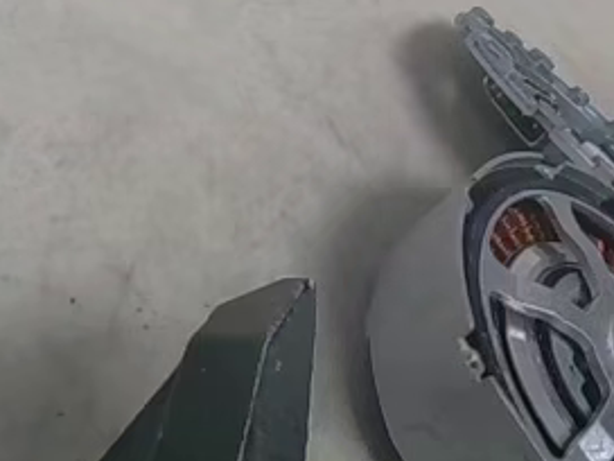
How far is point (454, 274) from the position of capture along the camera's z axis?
149mm

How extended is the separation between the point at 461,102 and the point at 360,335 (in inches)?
3.72

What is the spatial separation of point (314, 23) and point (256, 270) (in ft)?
0.262

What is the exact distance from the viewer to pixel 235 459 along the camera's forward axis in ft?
0.224

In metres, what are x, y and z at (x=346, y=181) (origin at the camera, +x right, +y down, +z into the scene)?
(0.009, -0.010, 0.189)

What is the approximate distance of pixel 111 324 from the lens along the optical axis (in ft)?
0.449

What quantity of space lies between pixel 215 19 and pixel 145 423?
0.442 ft

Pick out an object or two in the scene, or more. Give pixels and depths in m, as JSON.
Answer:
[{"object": "motor housing", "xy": [436, 428], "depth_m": 0.141}]

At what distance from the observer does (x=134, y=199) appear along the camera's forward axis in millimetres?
154

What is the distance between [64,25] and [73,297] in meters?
0.058

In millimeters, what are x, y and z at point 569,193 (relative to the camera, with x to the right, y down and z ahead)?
(56, -8, 185)

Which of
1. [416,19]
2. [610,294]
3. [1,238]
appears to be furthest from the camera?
[416,19]

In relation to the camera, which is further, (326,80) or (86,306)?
(326,80)

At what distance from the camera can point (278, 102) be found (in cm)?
19.0

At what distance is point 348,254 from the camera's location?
0.578 ft

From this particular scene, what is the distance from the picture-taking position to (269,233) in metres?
0.167

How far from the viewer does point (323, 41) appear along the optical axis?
212mm

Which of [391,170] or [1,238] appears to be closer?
[1,238]
